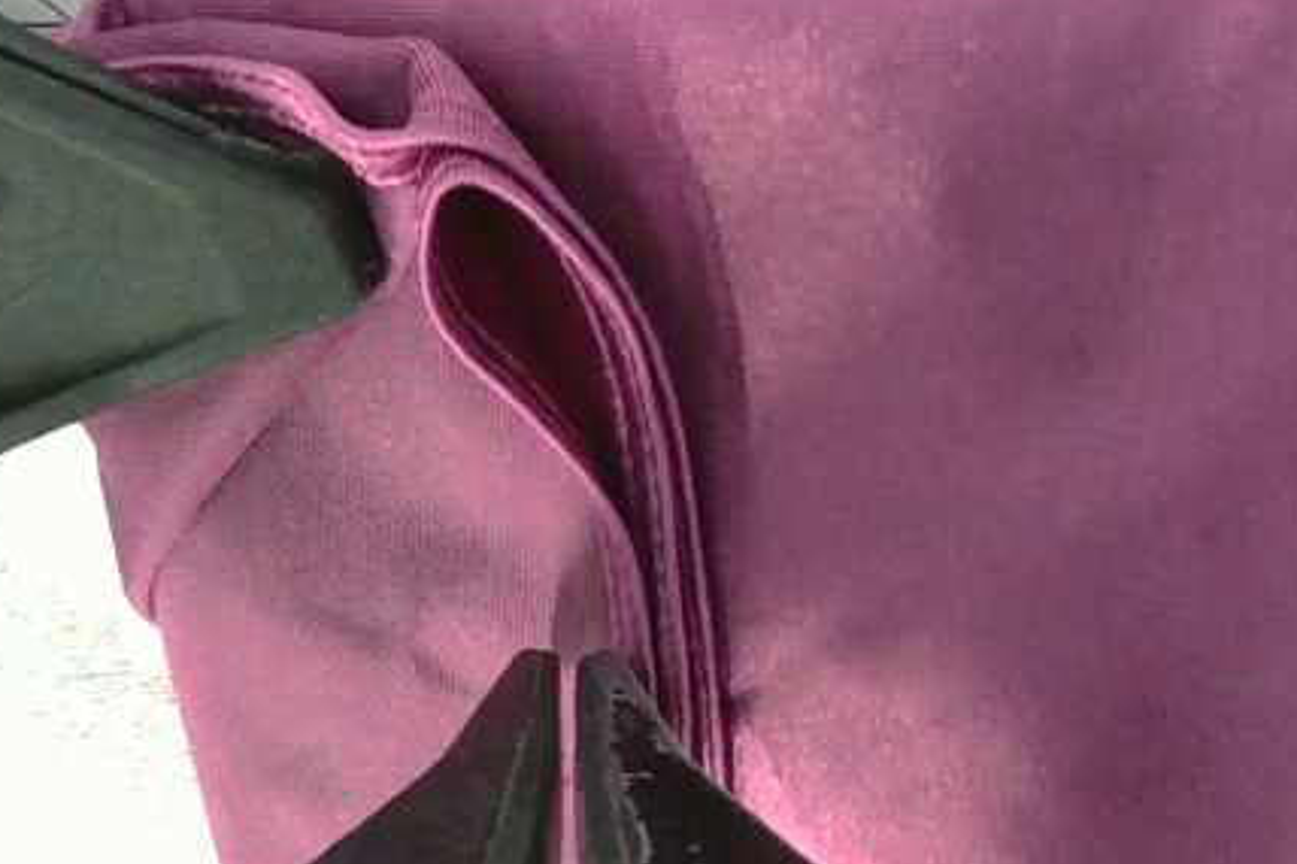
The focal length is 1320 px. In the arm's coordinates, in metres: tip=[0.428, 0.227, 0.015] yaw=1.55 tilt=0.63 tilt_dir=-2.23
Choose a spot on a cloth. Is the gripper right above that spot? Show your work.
Cloth: at (1001, 362)
Spot straight below the gripper: (580, 661)
Error right in the picture ≈ 0.041 m
Error up in the picture ≈ 0.045 m
Picture right, in the arm's axes = (cos(yaw), sin(yaw)) = (cos(1.55), sin(1.55)) = (0.021, 1.000)
Picture up, in the arm's axes = (-sin(yaw), cos(yaw)) = (-1.000, 0.021)
Move = error right × picture right + error up × picture up = 0.041 × (0.021, 1.000) + 0.045 × (-1.000, 0.021) = (-0.044, 0.042) m
Goal = tip + move = (0.428, 0.227) + (-0.044, 0.042) = (0.384, 0.269) m
Length of the move = √((-0.044)² + 0.042²) = 0.061 m
Lined up (within 0.02 m)? 0.061 ≥ 0.02, so no
